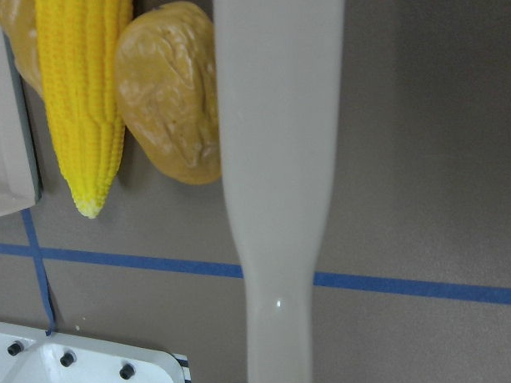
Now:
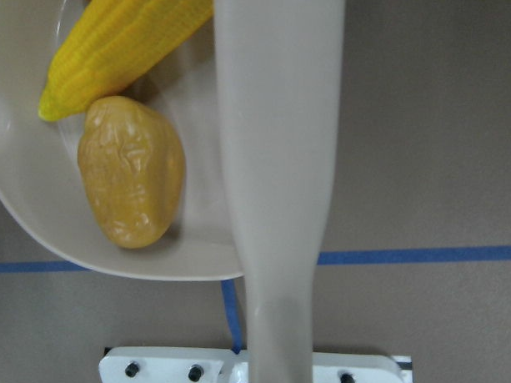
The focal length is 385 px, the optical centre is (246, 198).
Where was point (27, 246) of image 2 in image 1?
out of view
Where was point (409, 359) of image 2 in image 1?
[185, 358]
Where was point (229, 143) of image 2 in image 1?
moved
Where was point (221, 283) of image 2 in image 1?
[35, 270]
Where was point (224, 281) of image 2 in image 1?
[38, 269]
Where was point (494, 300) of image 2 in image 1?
[245, 313]
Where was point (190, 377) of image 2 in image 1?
[9, 351]
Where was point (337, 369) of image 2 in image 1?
[120, 359]
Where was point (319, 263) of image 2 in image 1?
[107, 262]
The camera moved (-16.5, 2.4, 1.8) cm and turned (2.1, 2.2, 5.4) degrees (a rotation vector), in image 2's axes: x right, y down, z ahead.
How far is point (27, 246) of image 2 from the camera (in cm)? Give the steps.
Same point in image 1: out of view, so can't triangulate
Depth ~ 33.9 cm
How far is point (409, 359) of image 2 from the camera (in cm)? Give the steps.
Same point in image 1: (185, 358)
Lens distortion: small
Corrected for the turn = (185, 358) rotated by (-2.1, -2.2, -5.4) degrees = (185, 382)
Disparity in x = 185 - 409 = -224 px
Pixels from centre = 185 - 246 = -61 px
Depth = (focal length * move right - pixels from centre * move ahead) / disparity = (385 * (-16.5) - (-61) * 1.8) / (-224) = (-6352.5 - (-109.8)) / (-224) = -6242.7 / (-224) = 27.9 cm
